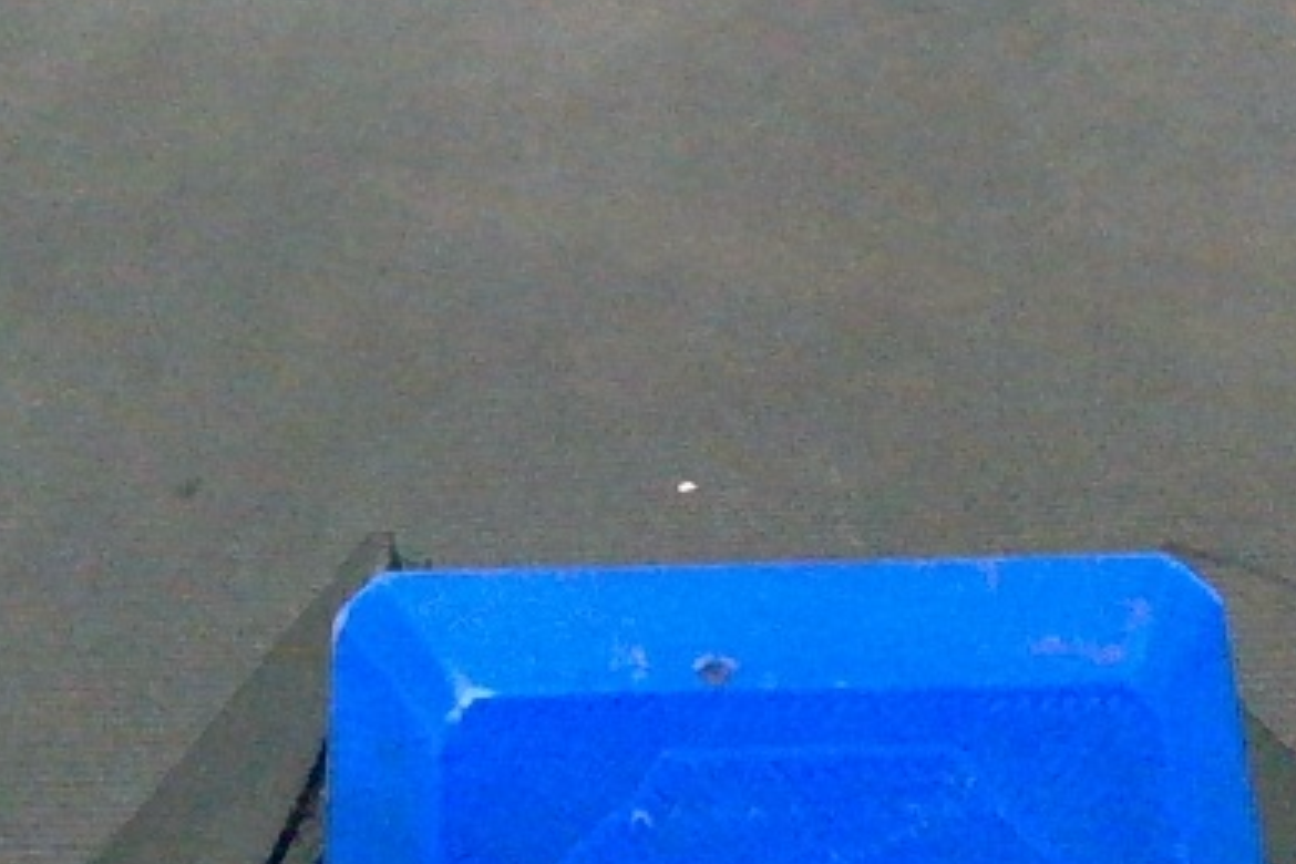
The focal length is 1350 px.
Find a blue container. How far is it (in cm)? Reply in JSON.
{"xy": [809, 785], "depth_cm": 6.5}
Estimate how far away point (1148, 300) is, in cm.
39.0
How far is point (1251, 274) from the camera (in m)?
0.39
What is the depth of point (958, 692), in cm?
6.6
